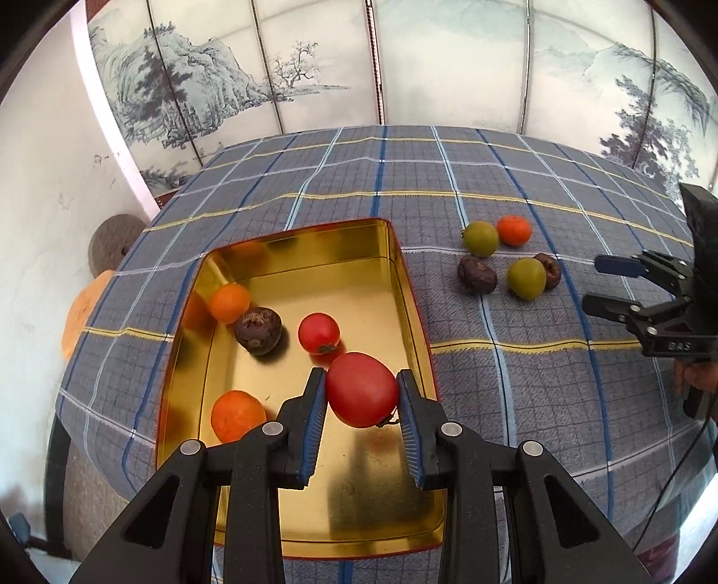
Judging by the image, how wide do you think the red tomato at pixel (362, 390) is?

approximately 32 mm

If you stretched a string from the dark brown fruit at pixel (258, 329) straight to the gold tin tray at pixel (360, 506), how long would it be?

approximately 146 mm

